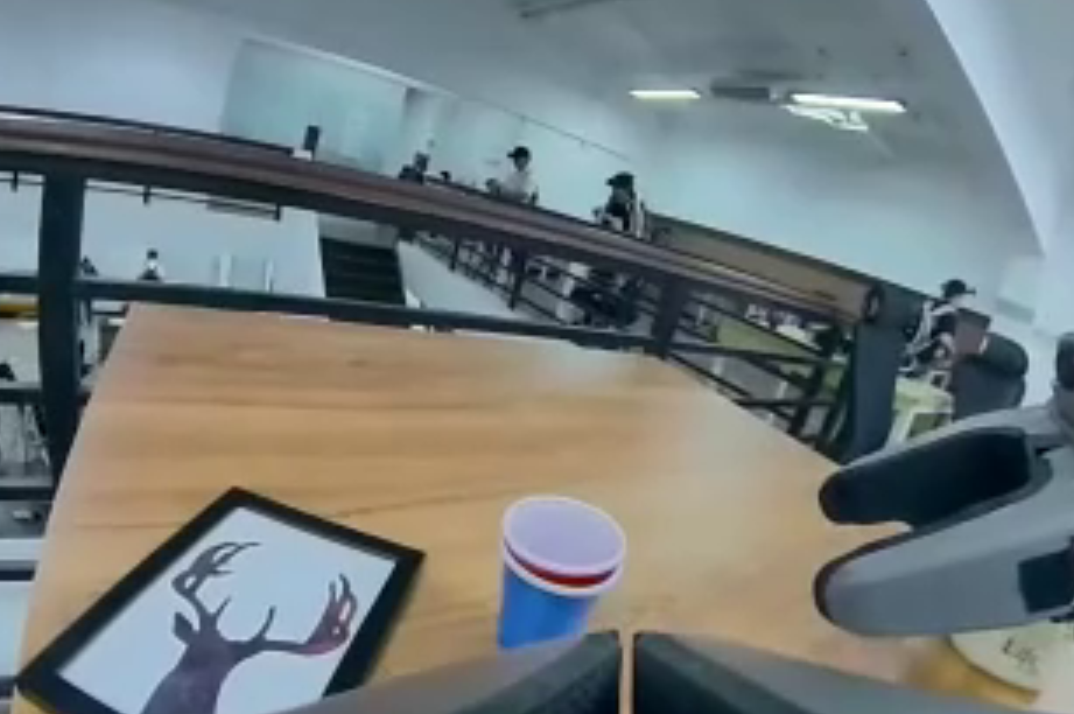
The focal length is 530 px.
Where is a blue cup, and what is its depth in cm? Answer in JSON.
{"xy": [557, 568], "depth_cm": 27.9}
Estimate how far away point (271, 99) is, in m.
4.433
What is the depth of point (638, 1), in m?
4.595
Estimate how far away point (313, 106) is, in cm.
473.4
